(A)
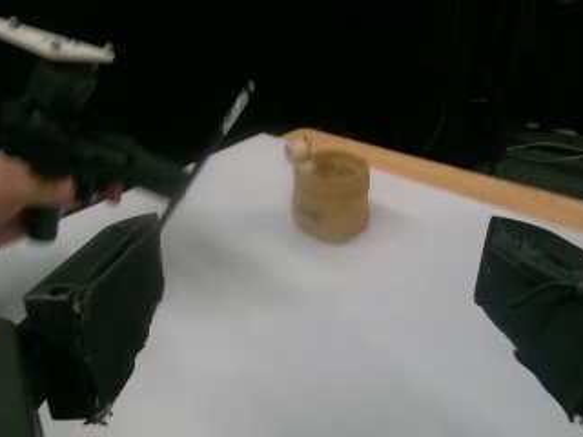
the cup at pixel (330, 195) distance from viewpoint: 39 centimeters
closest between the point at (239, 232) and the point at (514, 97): the point at (239, 232)
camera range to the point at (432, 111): 160 centimeters
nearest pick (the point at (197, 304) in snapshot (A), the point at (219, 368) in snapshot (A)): the point at (219, 368) in snapshot (A)
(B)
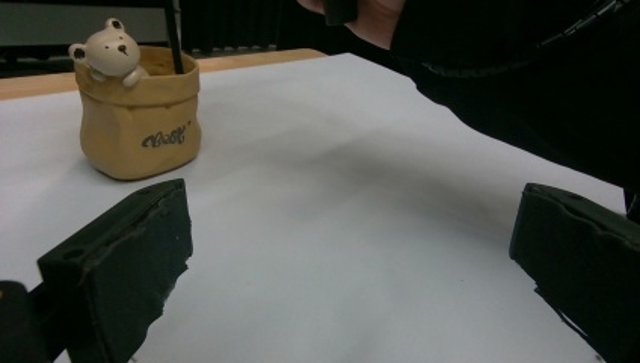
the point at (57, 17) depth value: 123 centimeters
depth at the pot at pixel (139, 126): 22 centimeters
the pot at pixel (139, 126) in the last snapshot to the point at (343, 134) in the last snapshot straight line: 22 centimeters
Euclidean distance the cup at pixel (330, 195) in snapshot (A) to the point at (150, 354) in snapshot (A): 21 centimeters
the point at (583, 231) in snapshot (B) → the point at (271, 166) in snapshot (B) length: 25 centimeters
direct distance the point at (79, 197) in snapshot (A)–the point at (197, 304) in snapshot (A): 14 centimeters
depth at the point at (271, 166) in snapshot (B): 29 centimeters
